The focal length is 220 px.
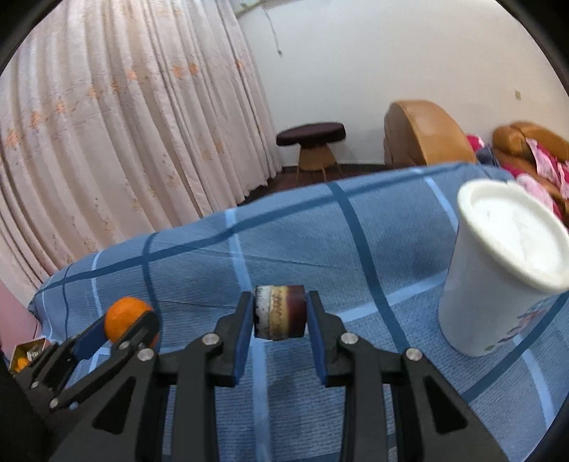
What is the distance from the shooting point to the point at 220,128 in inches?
61.28

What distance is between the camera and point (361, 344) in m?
0.07

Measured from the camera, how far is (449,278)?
112mm

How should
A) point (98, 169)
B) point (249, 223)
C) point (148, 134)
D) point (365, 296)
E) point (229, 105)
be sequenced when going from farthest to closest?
1. point (229, 105)
2. point (148, 134)
3. point (98, 169)
4. point (249, 223)
5. point (365, 296)

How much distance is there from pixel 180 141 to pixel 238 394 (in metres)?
1.42

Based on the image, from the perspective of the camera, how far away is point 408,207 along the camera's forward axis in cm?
17.5

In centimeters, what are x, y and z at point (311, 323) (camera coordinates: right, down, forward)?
(1.6, 3.7, 9.7)

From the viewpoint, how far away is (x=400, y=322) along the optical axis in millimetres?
142

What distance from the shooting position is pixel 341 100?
179.4 cm

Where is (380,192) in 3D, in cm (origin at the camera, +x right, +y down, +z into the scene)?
(9.7, -4.9, 18.6)

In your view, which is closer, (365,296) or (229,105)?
(365,296)

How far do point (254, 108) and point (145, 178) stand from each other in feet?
4.42

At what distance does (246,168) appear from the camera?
1.92 m

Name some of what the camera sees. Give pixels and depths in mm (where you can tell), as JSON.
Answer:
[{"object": "orange", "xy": [122, 318], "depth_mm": 123}, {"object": "lid", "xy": [514, 228]}]

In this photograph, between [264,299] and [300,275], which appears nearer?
[264,299]

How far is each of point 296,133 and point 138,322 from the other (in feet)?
6.27

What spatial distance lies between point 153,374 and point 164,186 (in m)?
1.34

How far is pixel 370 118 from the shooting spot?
182.4cm
